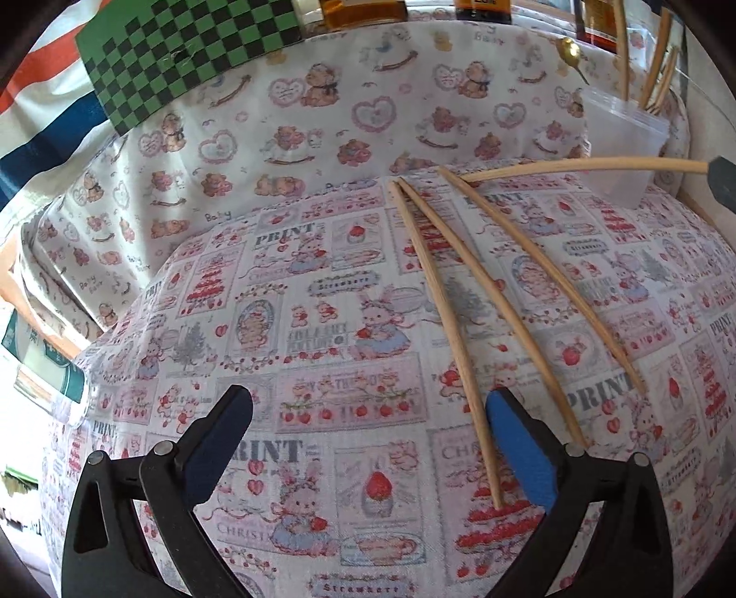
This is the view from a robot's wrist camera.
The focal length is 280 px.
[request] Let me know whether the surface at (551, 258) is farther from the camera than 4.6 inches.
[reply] Yes
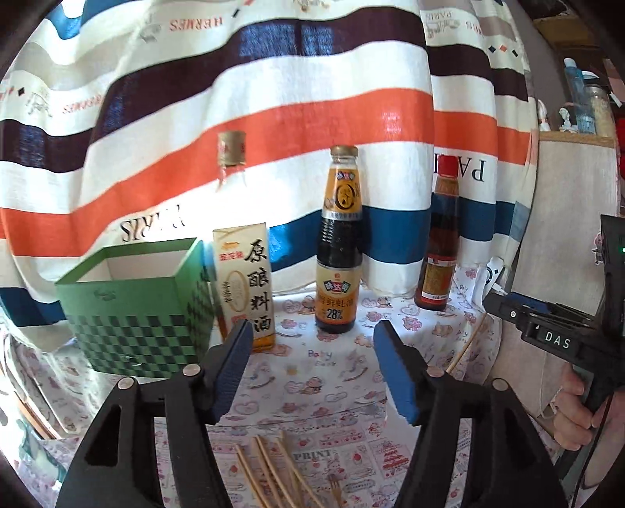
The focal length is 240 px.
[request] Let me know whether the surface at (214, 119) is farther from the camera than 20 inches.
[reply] No
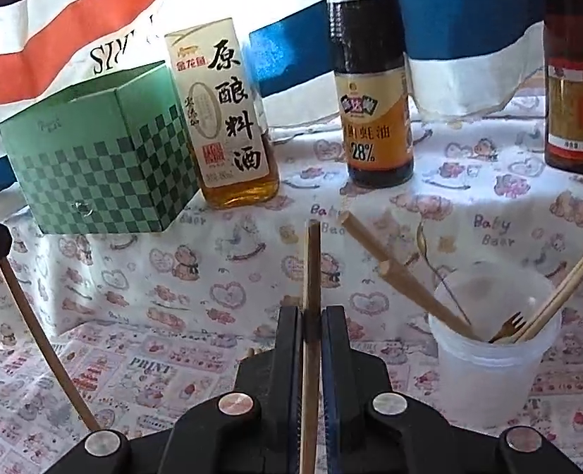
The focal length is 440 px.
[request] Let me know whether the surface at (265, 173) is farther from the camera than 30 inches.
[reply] No
